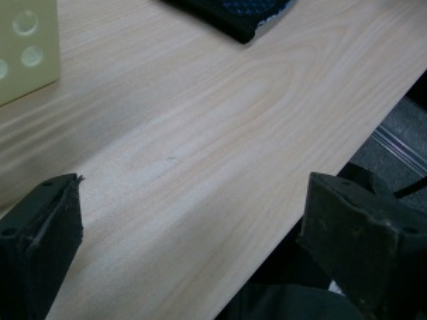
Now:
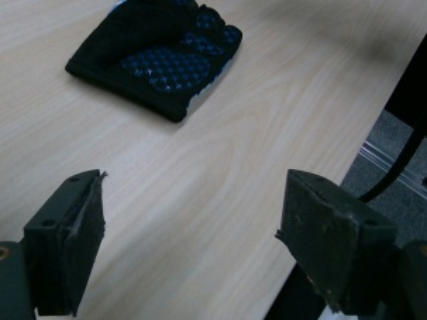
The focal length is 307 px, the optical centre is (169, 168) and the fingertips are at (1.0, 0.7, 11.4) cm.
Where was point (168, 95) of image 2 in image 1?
[239, 16]
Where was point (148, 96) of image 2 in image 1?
[222, 16]
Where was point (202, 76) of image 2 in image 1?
[269, 6]
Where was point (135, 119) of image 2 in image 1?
[209, 36]
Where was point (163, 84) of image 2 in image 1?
[235, 8]
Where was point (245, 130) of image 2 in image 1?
[305, 58]
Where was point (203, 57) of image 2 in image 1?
out of view
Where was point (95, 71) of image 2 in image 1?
out of view
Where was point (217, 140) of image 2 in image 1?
[280, 61]
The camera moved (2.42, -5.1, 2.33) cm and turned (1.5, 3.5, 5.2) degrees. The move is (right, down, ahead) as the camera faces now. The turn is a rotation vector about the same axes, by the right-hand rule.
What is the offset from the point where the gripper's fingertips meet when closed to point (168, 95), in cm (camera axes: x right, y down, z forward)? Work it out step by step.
Match in image 1: (239, 16)
Lens distortion: small
Without the rotation = (239, 16) rotated by (-1.5, -3.5, -5.2) degrees = (205, 23)
Shift in y = 23 - 95 = -72 px
Pixels from centre = 23 - 168 = -145 px
Depth = (focal length × move down - pixels from centre × move ahead) / shift = (307 × (-5.1) - (-145) × 2.33) / (-72) = (-1565.7 - (-337.85)) / (-72) = -1227.85 / (-72) = 17.1 cm
Right of the camera = (x - centre x) × depth / focal length = (168 - 169) × 17.1 / 307 = -0.1 cm
Down from the camera = (y - centre y) × depth / focal length = (95 - 168) × 17.1 / 307 = -4.1 cm
From the fingertips = (right, down, depth) - fingertips = (-0.1, -4.1, 17.1) - (1.0, 0.7, 11.4) = (-1.1, -4.8, 5.7) cm
Would closing now pinch that exact spot? no
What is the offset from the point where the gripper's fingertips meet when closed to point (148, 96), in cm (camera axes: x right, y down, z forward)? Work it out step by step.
Match in image 1: (222, 16)
Lens distortion: small
Without the rotation = (222, 16) rotated by (-1.5, -3.5, -5.2) degrees = (189, 24)
Shift in y = 24 - 96 = -72 px
Pixels from centre = 24 - 168 = -144 px
Depth = (focal length × move down - pixels from centre × move ahead) / shift = (307 × (-5.1) - (-144) × 2.33) / (-72) = (-1565.7 - (-335.52)) / (-72) = -1230.18 / (-72) = 17.1 cm
Right of the camera = (x - centre x) × depth / focal length = (148 - 169) × 17.1 / 307 = -1.2 cm
Down from the camera = (y - centre y) × depth / focal length = (96 - 168) × 17.1 / 307 = -4.0 cm
From the fingertips = (right, down, depth) - fingertips = (-1.2, -4.0, 17.1) - (1.0, 0.7, 11.4) = (-2.2, -4.7, 5.7) cm
Would closing now pinch that exact spot? no
